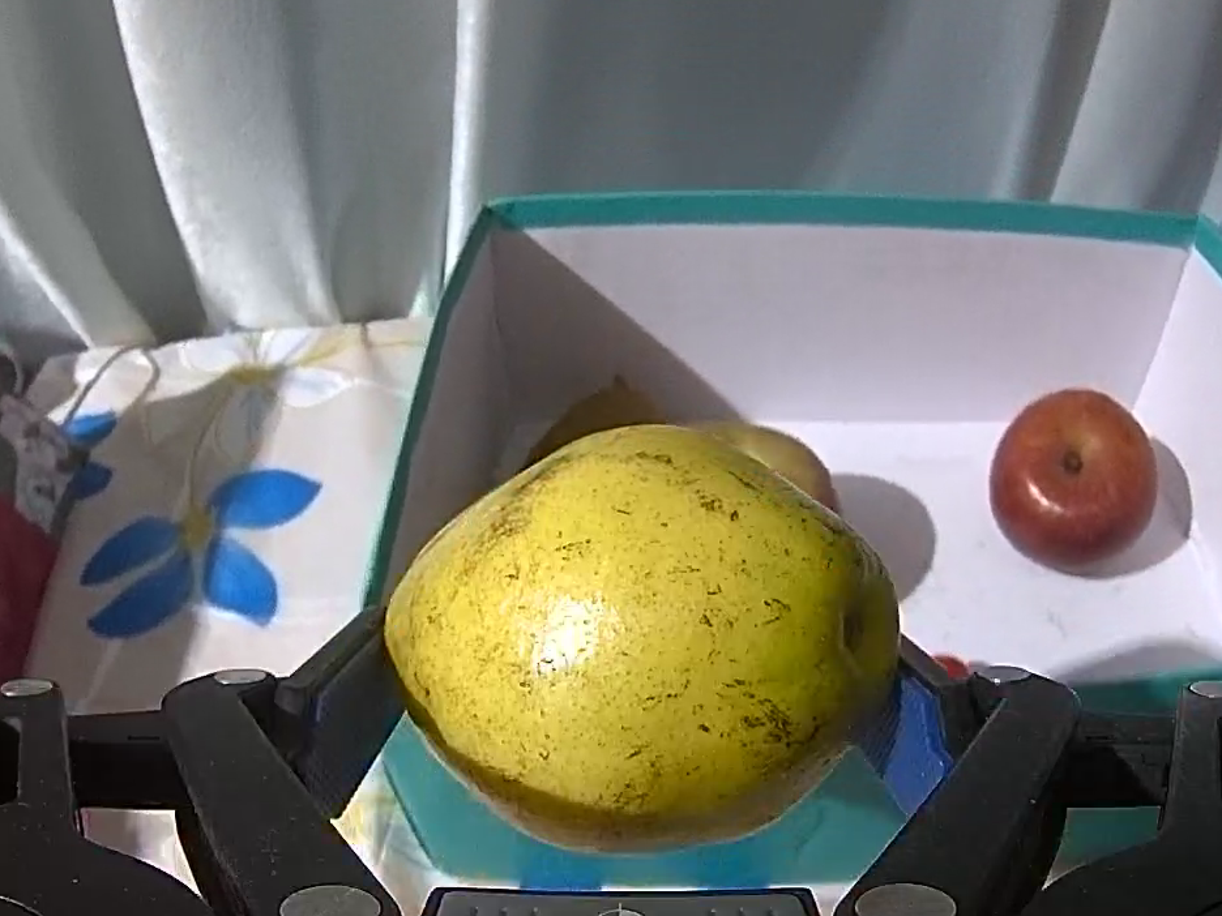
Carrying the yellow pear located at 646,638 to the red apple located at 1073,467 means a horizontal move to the right in the frame.
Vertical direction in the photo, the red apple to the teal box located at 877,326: up.
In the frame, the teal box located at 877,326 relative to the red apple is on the left.
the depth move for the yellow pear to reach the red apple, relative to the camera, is farther
